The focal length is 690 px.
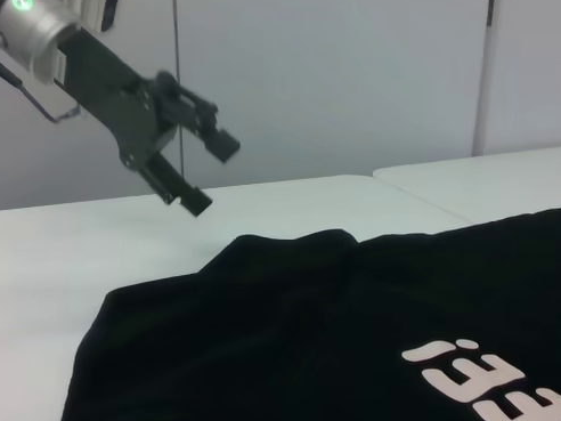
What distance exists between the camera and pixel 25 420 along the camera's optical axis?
14.54 inches

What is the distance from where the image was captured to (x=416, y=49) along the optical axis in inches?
35.05

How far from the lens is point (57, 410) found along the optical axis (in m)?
0.379

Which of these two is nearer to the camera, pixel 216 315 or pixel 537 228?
pixel 216 315

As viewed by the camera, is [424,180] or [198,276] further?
[424,180]

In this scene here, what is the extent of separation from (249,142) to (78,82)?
1.318ft

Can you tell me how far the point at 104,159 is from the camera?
82.9 cm

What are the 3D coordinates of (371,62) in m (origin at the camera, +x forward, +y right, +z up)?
(0.877, 0.114, 0.187)

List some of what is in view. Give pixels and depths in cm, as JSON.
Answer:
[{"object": "shirt", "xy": [377, 336], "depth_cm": 45.1}, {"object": "pale wall", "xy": [332, 50], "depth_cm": 85.7}]

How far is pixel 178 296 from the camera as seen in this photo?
1.630 feet

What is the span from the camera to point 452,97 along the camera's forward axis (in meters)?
0.930

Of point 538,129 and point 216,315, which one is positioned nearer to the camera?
point 216,315

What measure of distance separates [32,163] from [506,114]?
62.7cm

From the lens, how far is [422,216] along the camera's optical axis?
2.318ft

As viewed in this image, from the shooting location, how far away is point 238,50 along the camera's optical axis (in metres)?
0.821

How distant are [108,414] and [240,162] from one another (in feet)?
1.769

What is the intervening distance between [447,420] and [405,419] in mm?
22

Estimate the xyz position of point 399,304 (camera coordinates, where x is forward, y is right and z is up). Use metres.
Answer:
(0.495, 0.085, -0.067)
